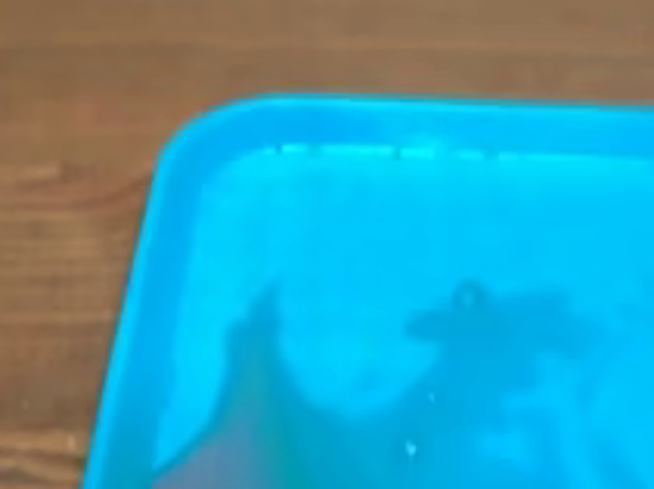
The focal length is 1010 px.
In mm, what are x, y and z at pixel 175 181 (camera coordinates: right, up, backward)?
(-51, 23, -351)

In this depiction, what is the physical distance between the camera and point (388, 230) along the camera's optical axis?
352 millimetres

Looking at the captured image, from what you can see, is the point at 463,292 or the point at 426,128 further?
the point at 426,128

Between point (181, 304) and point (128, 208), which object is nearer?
point (181, 304)

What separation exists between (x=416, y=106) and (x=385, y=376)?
0.126m

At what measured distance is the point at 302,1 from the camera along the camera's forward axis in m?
0.482

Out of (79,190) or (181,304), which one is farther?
(79,190)

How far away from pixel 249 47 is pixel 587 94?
0.151 metres

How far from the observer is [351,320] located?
32.0cm

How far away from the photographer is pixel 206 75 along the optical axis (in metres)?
0.430

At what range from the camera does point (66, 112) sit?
408mm

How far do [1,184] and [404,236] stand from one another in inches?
5.79

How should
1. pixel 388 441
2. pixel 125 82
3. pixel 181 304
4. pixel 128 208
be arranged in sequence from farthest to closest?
1. pixel 125 82
2. pixel 128 208
3. pixel 181 304
4. pixel 388 441

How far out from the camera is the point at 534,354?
0.310 m

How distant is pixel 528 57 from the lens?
0.449 m

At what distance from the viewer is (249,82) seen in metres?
0.427

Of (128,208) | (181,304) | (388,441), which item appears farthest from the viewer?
(128,208)

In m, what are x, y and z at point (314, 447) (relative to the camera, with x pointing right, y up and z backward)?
(-0.003, -0.055, -0.284)

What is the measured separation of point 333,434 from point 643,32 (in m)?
0.283

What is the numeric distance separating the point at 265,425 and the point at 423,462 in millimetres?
45

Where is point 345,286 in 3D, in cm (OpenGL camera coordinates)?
(0.7, -1.3, -33.1)

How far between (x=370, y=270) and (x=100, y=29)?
199mm

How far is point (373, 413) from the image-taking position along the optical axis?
0.293 m
